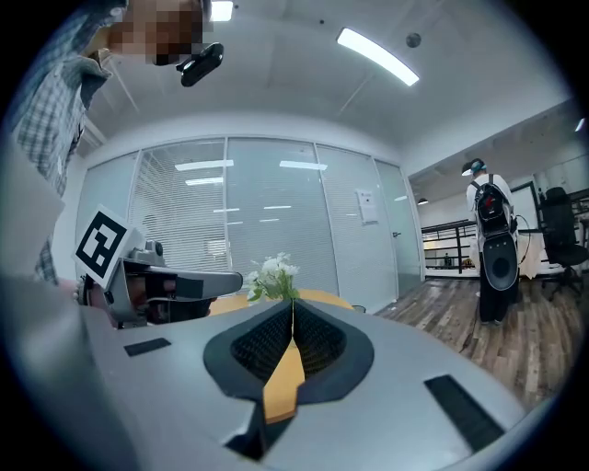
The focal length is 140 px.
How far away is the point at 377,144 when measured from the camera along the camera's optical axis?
2118 mm

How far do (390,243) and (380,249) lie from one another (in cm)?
26.9

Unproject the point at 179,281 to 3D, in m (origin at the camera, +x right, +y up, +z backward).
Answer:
(-0.109, -0.046, -0.104)

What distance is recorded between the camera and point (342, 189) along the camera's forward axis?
5.460ft

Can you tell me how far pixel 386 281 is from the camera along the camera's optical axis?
5.548ft

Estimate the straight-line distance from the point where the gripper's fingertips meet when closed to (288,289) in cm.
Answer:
33.9

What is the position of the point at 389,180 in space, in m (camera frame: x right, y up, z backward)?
(1.665, 0.905, -2.063)

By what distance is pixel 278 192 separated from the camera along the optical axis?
1387 millimetres

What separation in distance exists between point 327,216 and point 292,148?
0.928m

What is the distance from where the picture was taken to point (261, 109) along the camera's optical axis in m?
1.465

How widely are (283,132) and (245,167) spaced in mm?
726

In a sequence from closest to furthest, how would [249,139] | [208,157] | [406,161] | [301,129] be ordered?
[208,157] < [249,139] < [301,129] < [406,161]

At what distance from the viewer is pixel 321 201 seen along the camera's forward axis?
1535mm

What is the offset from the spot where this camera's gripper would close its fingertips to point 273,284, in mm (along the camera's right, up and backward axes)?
(-59, -114, -315)

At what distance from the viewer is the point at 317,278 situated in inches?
54.46

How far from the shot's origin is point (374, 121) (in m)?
2.206

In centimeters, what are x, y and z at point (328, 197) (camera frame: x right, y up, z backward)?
(39.2, 41.2, -157.0)

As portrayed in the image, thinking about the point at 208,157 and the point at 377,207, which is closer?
the point at 208,157

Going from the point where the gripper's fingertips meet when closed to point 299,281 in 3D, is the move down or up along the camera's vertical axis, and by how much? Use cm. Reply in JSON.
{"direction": "down", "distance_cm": 42.7}

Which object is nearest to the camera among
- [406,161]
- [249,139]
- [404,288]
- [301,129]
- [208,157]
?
[208,157]

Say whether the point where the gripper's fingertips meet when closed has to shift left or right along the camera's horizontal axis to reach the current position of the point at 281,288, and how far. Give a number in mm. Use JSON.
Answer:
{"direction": "left", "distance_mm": 36}

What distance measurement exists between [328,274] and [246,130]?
6.246 feet

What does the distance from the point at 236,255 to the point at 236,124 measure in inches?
59.48

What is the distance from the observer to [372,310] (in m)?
1.553

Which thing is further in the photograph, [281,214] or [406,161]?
[406,161]

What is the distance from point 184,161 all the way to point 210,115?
2.369 feet

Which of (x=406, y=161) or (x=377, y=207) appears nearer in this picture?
(x=377, y=207)
